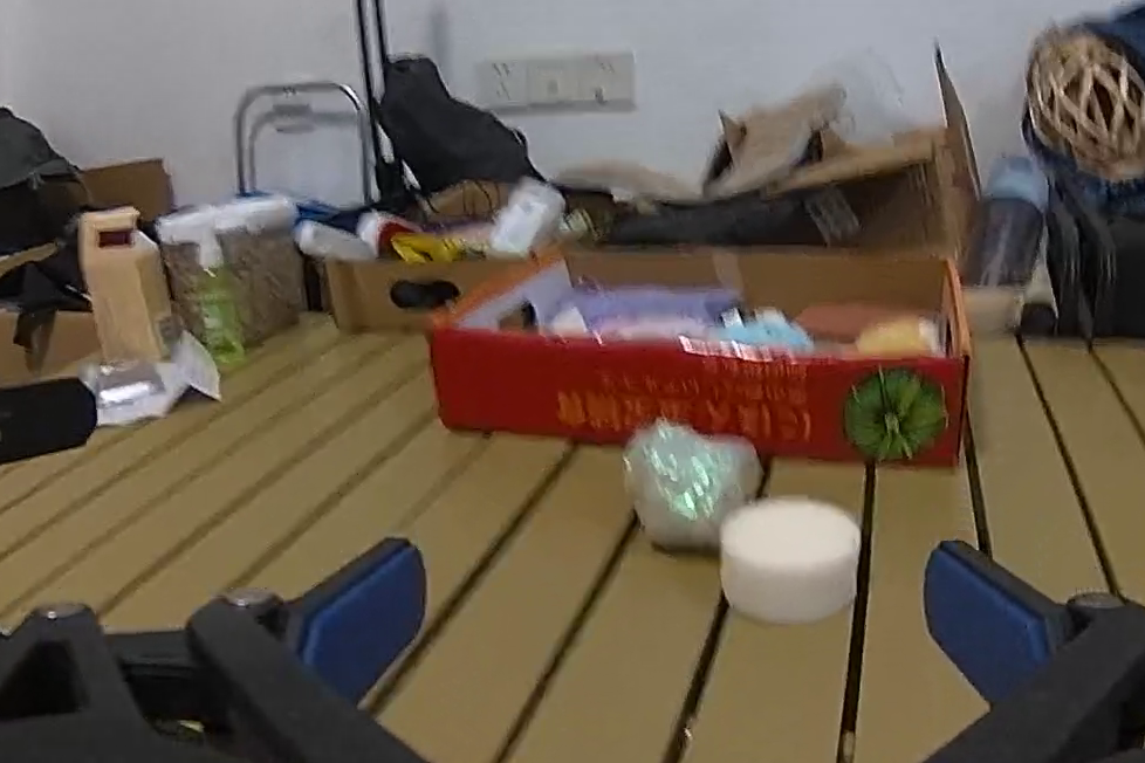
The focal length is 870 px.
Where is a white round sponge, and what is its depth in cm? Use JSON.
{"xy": [790, 555], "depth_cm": 34.8}
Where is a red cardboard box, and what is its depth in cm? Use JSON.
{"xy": [504, 376], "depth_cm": 52.5}
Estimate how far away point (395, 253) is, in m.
0.800
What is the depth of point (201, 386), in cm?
63.5
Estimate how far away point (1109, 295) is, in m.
0.651
